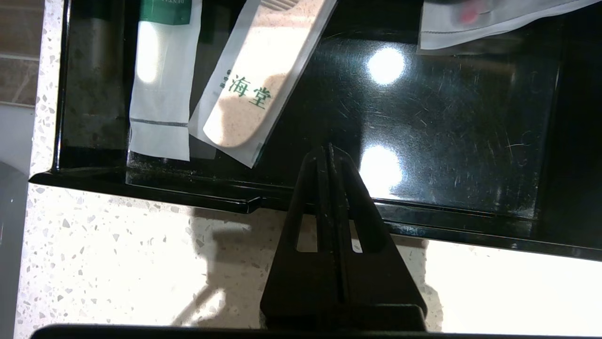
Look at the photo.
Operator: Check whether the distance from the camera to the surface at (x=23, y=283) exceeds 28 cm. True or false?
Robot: False
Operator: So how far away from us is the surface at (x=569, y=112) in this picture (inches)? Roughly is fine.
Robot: 6 in, roughly.
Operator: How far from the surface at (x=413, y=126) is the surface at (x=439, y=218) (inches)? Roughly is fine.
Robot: I'd say 2 in.
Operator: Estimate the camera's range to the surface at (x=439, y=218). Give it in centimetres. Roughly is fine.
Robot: 14 cm from the camera.
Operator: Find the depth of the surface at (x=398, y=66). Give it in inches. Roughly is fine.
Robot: The depth is 6 in.
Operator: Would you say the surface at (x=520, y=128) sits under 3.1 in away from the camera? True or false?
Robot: False
